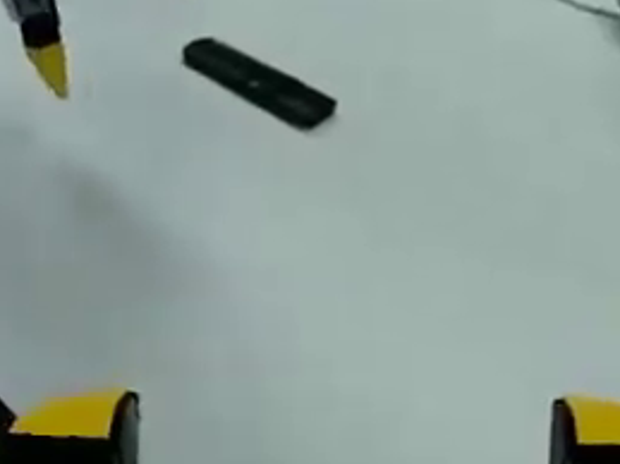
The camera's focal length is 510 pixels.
<question>How far away does the spot at pixel 175,104 sit from the point where this was shot, in mm? Don't use digits.</question>
<answer>Three hundred eighty-six millimetres</answer>
<question>Work out how far the spot at pixel 446,120 is from the spot at pixel 192,247. Answer in mm. Don't use digits.</question>
<answer>Two hundred thirty millimetres</answer>
<question>distance from camera to the spot at pixel 192,247, in mm? Don't use digits.</question>
<answer>Two hundred ninety-six millimetres</answer>
<question>For this image, determine the depth of the spot at pixel 242,271. Answer in mm. Don't use digits.</question>
<answer>Two hundred eighty-eight millimetres</answer>
<question>Depth ordering question: the spot at pixel 362,312 in front of the spot at pixel 446,120 relative to the camera? True or false?</question>
<answer>True</answer>
<question>From this vantage point, how far off is the spot at pixel 259,182, in mm? Don't use digits.</question>
<answer>Three hundred thirty-five millimetres</answer>
<question>How far is the spot at pixel 264,242 from me, looking through this camera, in mm? Don't use digits.</question>
<answer>Three hundred three millimetres</answer>
